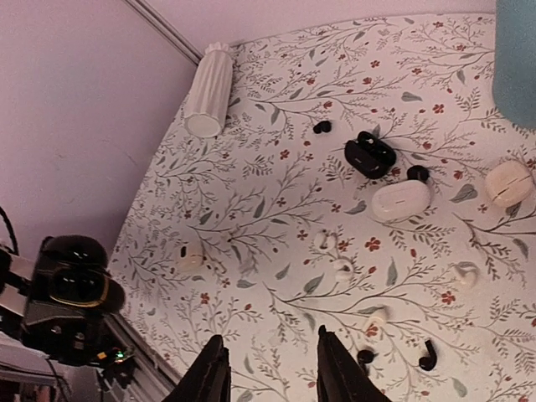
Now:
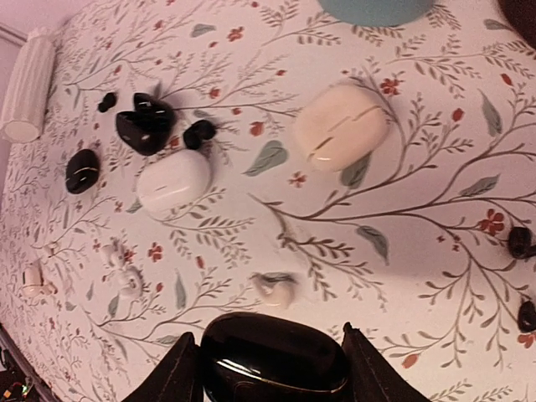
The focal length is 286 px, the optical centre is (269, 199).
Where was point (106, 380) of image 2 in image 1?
[272, 352]
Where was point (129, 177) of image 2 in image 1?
[350, 188]
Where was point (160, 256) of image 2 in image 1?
[377, 247]
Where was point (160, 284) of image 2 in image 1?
[373, 267]
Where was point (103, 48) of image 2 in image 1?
[304, 82]
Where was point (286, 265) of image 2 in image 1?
[473, 257]
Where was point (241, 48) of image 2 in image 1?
[444, 119]
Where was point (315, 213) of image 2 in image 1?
[491, 228]
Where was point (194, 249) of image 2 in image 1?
[410, 244]
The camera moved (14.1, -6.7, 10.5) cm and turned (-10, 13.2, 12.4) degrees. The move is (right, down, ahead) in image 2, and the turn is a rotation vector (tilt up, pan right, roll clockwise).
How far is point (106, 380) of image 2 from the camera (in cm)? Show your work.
In image 1: (272, 352)
Lens distortion: too large to triangulate
Depth by eye ≈ 23.5 cm
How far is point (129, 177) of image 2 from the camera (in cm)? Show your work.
In image 1: (350, 188)
Lens distortion: too large to triangulate
Depth by eye ≈ 24.9 cm
